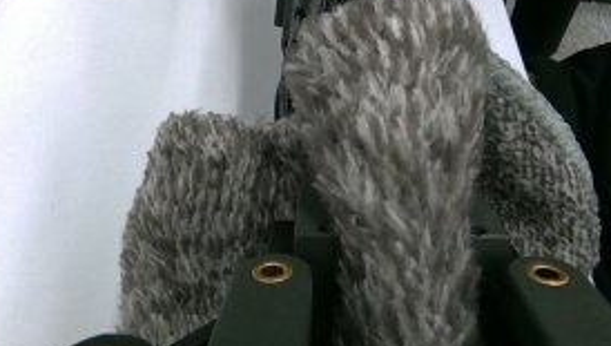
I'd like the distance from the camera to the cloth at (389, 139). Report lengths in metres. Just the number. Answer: 0.08
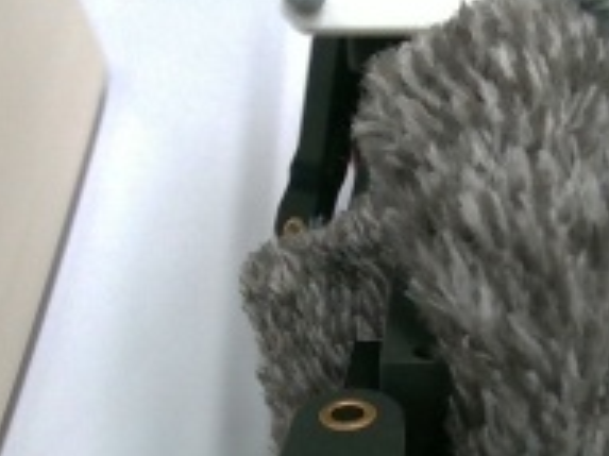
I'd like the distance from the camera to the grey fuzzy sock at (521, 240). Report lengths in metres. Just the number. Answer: 0.07
